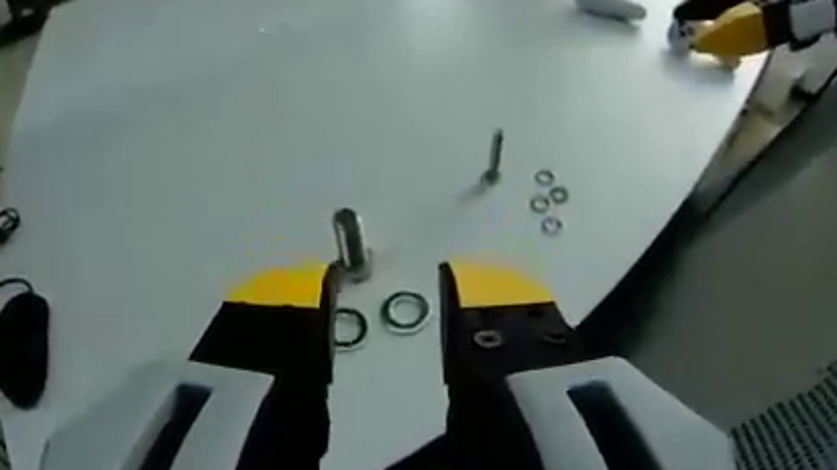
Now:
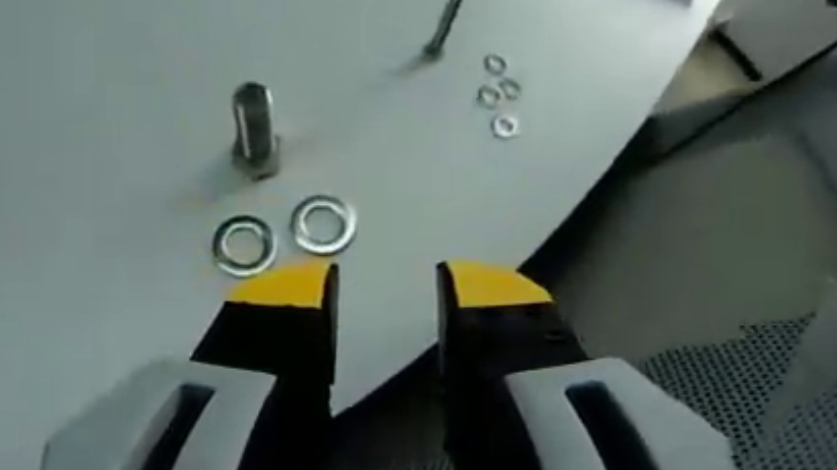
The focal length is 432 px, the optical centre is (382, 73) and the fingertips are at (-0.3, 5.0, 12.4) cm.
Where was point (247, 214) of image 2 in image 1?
[347, 307]
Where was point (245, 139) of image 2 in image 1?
[345, 251]
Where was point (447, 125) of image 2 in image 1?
[505, 231]
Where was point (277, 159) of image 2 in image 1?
[370, 266]
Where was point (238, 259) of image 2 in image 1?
[340, 339]
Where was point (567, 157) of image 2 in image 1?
[608, 244]
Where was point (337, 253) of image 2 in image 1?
[416, 332]
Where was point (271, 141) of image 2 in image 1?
[364, 252]
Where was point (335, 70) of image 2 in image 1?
[412, 197]
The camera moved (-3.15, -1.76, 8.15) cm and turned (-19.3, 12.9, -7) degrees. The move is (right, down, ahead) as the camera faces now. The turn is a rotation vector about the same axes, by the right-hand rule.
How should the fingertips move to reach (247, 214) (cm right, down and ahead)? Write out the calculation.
Match in image 1: (347, 307)
Lens distortion: too large to triangulate
Depth ≈ 22.8 cm
Right of the camera ≈ -7.7 cm
Down from the camera ≈ 8.1 cm
Offset = (right, down, depth) - fingertips = (-7.7, 8.1, 22.8) - (-0.3, 5.0, 12.4) = (-7.4, 3.1, 10.4) cm
Between the fingers? no
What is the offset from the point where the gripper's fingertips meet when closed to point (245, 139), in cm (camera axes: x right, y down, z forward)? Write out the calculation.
Match in image 1: (345, 251)
Lens distortion: too large to triangulate
Depth ≈ 21.8 cm
Right of the camera ≈ -7.3 cm
Down from the camera ≈ 3.5 cm
Offset = (right, down, depth) - fingertips = (-7.3, 3.5, 21.8) - (-0.3, 5.0, 12.4) = (-7.0, -1.5, 9.4) cm
Between the fingers? no
